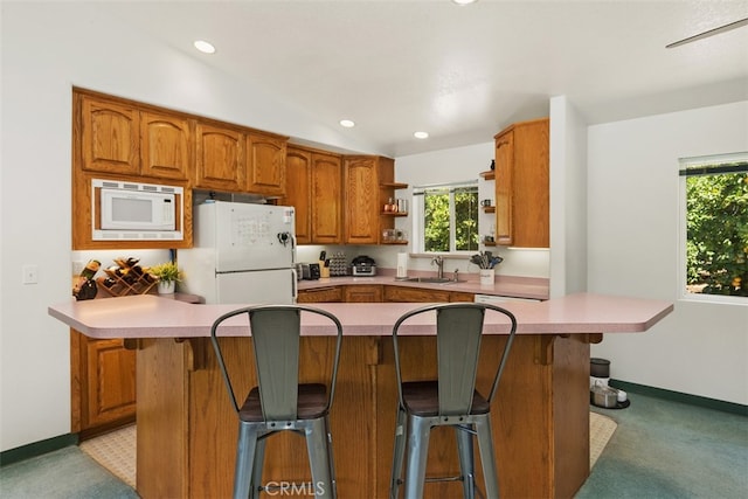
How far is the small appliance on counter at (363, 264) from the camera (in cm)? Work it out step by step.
Opposite edges: (351, 266), (376, 266)
Actual span ≈ 32.1 cm
Span in the image = 376 - 351 = 25 px
Focal length ≈ 410 px
Depth = focal length * actual span / span in the image = 410 * 32.1 / 25 = 526.4 cm
